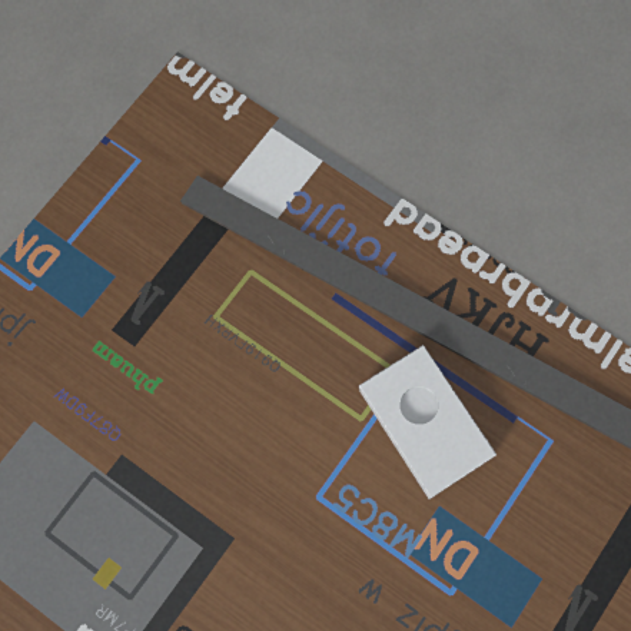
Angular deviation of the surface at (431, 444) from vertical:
90 deg
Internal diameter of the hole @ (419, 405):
20 millimetres
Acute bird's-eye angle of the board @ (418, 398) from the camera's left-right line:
59 deg
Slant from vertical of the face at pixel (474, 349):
89 deg
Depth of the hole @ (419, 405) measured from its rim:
5 millimetres
